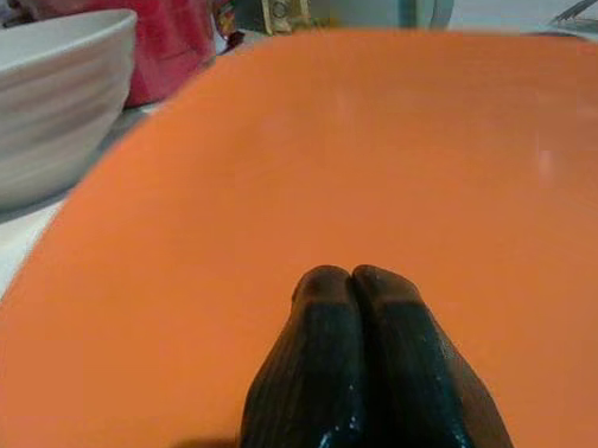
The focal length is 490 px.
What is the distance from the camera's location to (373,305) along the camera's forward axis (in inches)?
2.97

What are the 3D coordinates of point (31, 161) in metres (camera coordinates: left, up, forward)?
(0.121, 0.028, 0.220)

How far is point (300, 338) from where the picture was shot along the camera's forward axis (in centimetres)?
6.7

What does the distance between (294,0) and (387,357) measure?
1.424 ft

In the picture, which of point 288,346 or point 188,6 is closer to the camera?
point 288,346

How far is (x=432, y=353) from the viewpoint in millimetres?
64

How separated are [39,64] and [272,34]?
32.7 centimetres

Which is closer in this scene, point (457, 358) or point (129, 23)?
point (457, 358)

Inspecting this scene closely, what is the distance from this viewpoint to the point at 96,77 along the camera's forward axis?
22.2 centimetres

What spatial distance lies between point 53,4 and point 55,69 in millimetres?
150

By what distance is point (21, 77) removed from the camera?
19.0 cm

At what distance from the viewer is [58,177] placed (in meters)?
0.241

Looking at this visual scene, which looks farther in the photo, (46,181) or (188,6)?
(188,6)

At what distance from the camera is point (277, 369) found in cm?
6.4

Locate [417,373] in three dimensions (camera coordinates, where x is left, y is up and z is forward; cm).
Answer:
(-1.5, -2.0, 6.1)

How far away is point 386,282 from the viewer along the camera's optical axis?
0.082m

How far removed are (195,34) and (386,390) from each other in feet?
1.120
